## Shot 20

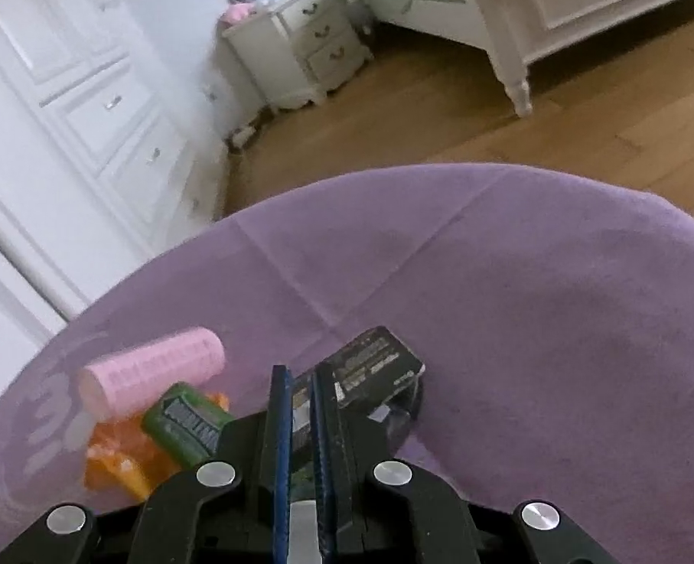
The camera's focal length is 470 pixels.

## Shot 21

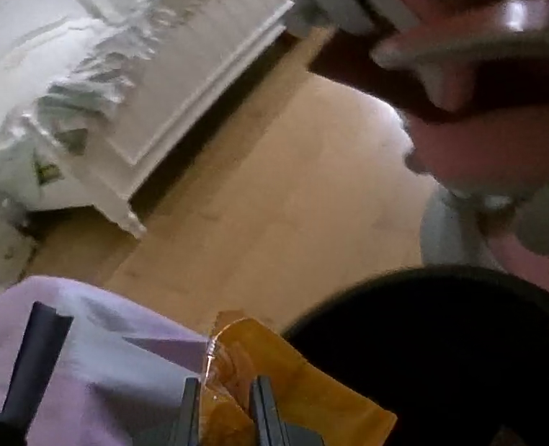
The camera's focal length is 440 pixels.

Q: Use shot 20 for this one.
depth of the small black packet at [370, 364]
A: 174 mm
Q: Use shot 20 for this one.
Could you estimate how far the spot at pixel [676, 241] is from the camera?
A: 151 mm
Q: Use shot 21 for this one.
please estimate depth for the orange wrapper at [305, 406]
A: 125 mm
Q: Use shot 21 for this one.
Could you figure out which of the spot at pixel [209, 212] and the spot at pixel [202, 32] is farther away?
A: the spot at pixel [202, 32]
